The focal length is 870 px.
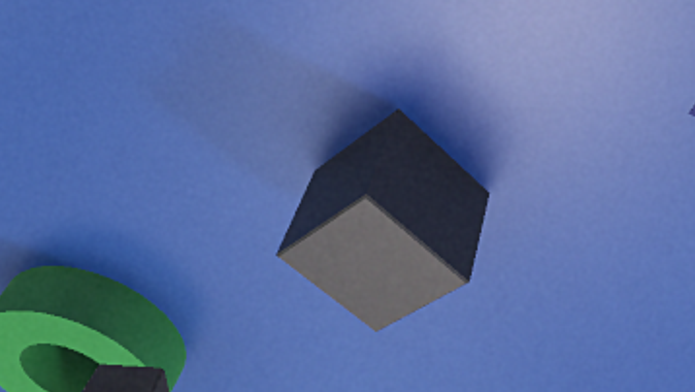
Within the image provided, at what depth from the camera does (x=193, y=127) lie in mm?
233

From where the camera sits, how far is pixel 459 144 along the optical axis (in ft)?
0.698

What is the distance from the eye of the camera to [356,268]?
0.667 ft

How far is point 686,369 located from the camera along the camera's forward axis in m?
0.244

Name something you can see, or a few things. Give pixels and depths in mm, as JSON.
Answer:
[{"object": "cube", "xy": [387, 224], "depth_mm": 191}]

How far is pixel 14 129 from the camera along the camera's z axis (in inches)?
9.89
